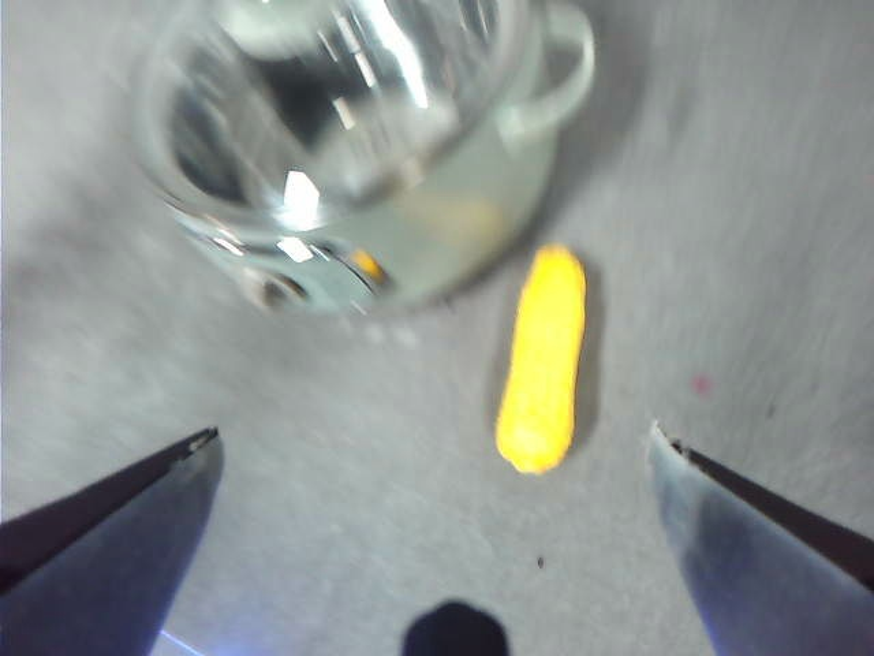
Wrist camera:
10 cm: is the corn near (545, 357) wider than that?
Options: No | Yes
No

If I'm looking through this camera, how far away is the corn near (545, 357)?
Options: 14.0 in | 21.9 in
14.0 in

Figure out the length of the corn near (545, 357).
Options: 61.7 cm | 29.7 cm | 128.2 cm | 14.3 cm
14.3 cm

